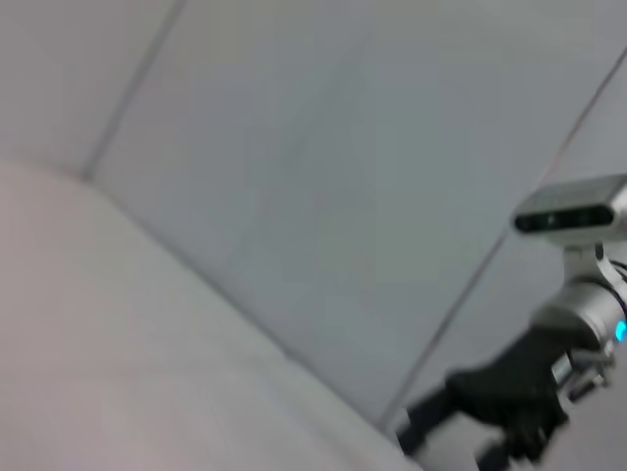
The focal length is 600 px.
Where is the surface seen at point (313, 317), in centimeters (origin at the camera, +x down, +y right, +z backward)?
(12.4, 1.0, -94.5)

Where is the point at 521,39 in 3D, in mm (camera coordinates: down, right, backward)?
(-289, 311, -873)

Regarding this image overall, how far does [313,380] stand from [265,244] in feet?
0.762

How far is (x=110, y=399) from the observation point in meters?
0.546

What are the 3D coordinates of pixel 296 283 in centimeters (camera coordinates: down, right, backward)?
(7.1, -1.7, -95.7)

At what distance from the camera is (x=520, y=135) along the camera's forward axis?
2.829ft

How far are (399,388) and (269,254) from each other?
0.292 meters

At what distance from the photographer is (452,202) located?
2.908 feet

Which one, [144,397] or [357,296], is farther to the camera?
[357,296]

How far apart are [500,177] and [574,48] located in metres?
0.204

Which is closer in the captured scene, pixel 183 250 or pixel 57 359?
pixel 57 359

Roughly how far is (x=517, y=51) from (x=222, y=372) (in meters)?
0.613

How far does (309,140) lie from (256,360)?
1.193ft

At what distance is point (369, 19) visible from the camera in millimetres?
956

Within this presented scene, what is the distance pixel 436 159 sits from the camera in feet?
2.950

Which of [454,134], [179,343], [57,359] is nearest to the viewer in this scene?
[57,359]

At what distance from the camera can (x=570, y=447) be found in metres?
0.758

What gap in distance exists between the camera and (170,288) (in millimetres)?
886

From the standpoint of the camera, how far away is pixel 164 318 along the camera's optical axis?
779 mm

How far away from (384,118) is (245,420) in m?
0.509

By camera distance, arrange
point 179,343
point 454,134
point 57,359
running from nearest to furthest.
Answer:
point 57,359 < point 179,343 < point 454,134

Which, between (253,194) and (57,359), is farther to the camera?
(253,194)

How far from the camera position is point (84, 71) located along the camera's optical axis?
1.020 metres
